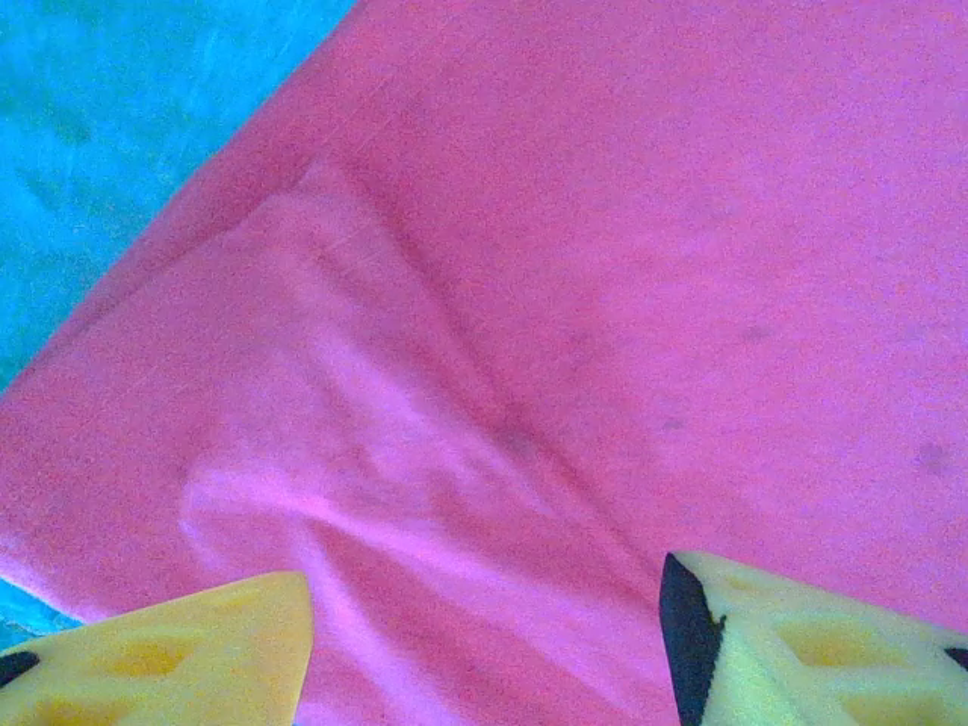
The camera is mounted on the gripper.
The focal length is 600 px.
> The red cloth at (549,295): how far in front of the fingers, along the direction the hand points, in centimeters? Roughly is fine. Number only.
8
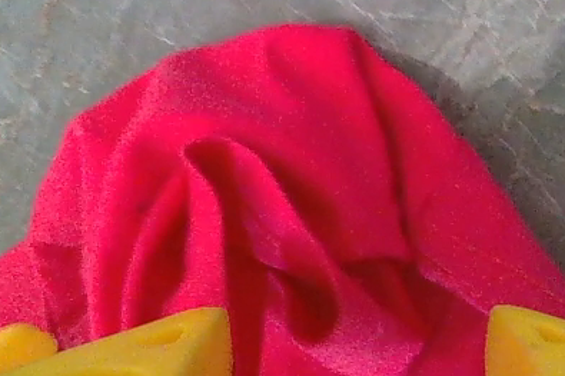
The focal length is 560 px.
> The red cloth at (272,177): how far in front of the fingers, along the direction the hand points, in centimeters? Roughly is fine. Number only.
3
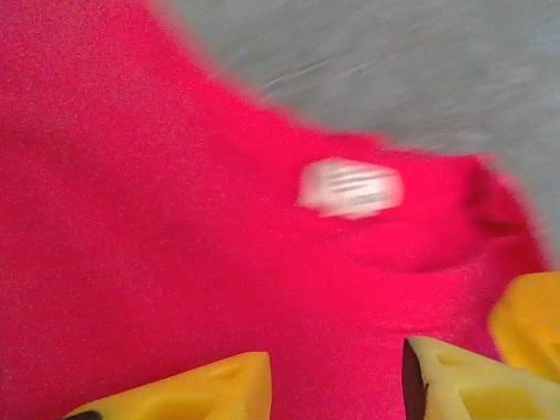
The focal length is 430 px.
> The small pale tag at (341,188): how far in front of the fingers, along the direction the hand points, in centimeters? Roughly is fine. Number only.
10
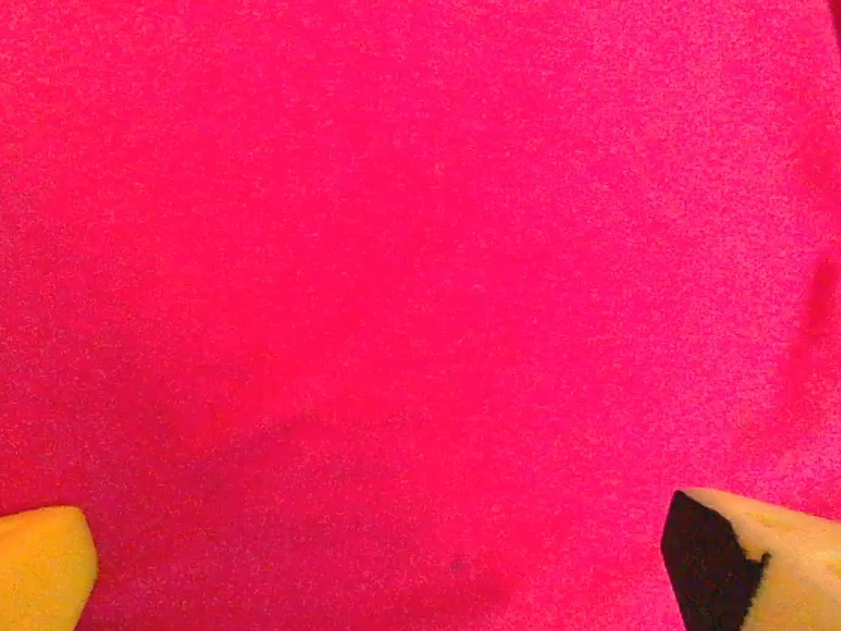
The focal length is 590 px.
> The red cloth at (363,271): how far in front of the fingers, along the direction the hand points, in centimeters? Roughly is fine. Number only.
3
